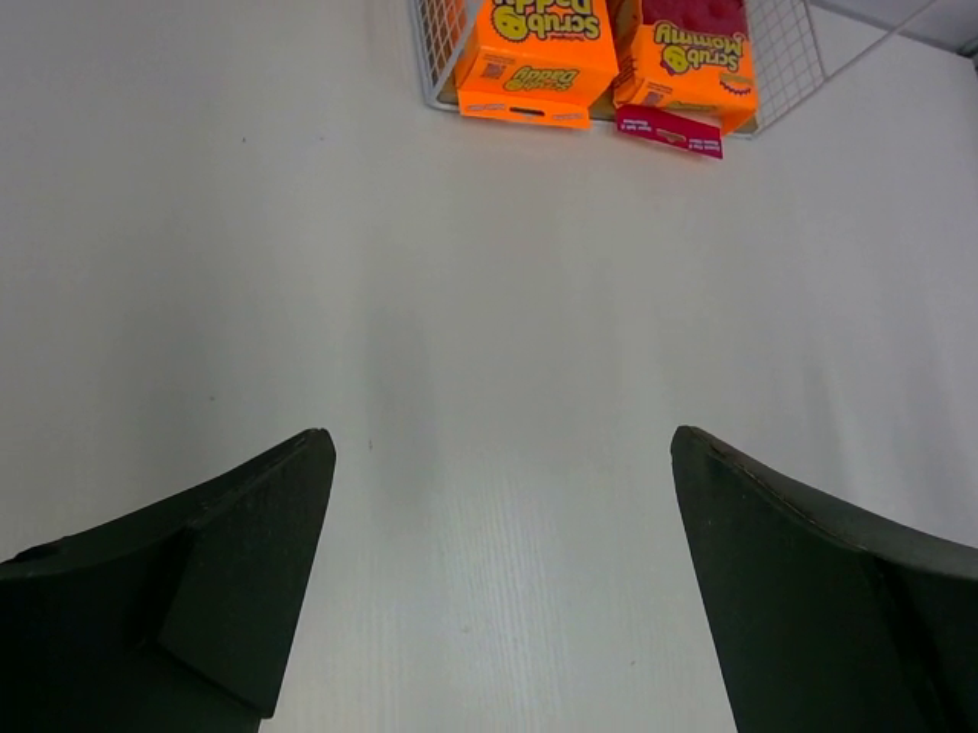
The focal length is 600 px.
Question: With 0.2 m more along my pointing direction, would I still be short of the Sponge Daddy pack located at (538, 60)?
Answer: Yes

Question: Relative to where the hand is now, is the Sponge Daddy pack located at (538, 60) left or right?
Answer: Right

